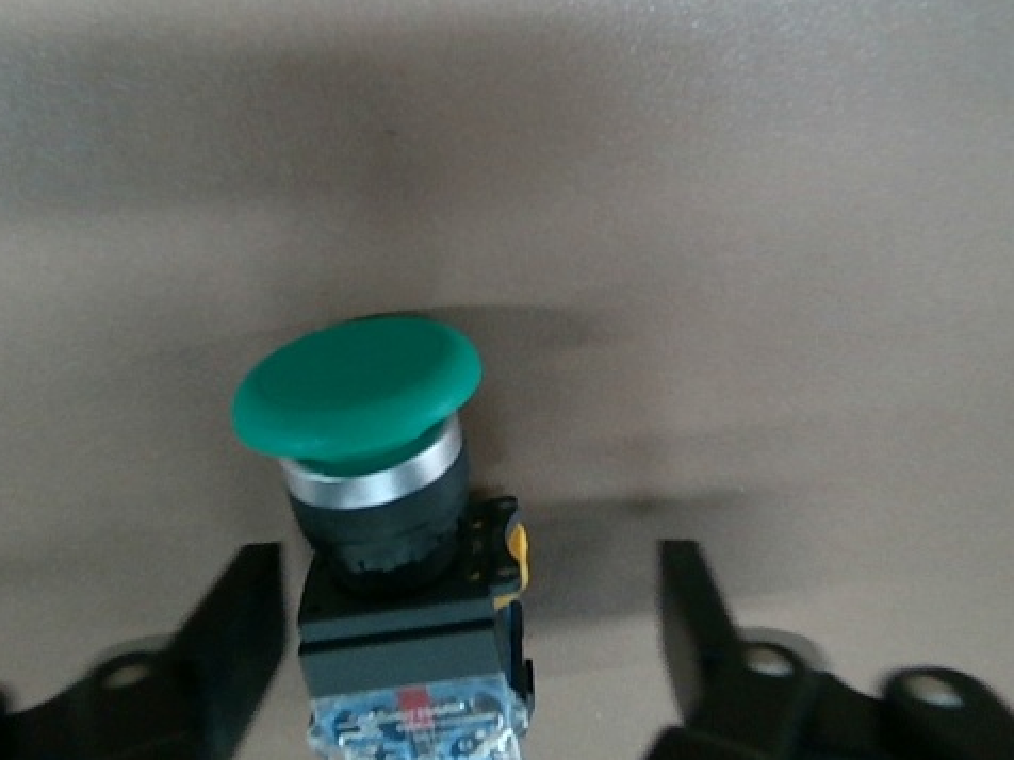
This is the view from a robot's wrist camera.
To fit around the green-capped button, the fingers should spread 38 mm.
